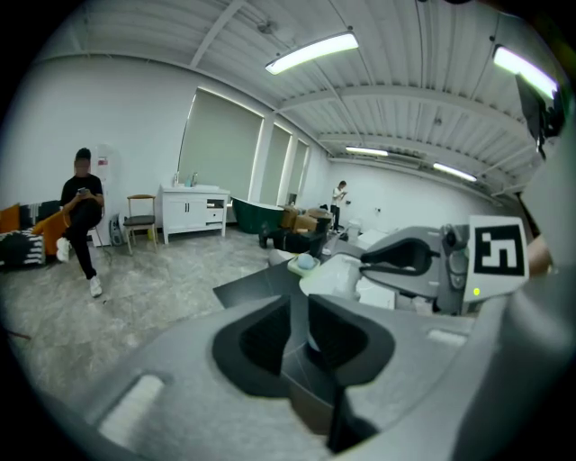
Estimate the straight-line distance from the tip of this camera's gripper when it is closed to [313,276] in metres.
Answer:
0.349

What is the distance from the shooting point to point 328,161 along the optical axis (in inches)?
187.90

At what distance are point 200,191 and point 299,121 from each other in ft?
9.159

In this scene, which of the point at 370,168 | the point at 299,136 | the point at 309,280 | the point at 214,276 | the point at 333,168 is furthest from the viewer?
the point at 333,168

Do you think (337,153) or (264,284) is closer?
(264,284)

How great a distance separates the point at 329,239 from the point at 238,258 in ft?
4.803

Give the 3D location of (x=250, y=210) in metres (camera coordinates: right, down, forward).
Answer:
(-0.786, -0.312, 2.336)

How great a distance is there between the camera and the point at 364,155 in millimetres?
3911

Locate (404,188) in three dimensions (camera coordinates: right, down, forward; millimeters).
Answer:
(3444, -1233, 3521)

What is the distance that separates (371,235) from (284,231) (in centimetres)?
153.5

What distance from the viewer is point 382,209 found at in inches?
158.25

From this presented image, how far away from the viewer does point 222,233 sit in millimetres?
2153

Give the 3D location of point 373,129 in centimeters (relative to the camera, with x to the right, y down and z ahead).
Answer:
(178.4, -226.0, 245.8)

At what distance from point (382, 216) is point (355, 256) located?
13.963 ft

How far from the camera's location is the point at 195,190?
1.613 m

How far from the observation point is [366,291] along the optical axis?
1.380 ft

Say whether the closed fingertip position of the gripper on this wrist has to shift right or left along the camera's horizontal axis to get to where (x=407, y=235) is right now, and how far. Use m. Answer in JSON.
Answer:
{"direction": "right", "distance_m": 0.149}

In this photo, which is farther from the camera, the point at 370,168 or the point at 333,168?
the point at 333,168

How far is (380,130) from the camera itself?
7.824ft

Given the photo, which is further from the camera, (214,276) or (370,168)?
(370,168)

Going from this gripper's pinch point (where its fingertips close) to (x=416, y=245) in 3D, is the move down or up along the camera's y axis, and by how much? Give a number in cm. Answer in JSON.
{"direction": "up", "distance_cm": 2.9}

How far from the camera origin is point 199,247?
1.670 m

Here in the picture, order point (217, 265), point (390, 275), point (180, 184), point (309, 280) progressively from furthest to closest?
point (180, 184) > point (217, 265) > point (309, 280) > point (390, 275)

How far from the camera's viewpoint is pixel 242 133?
2311mm

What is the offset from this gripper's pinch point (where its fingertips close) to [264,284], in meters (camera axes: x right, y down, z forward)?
(-0.091, 0.100, 0.234)

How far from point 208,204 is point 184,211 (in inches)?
14.82

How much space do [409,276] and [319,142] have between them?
4494 mm
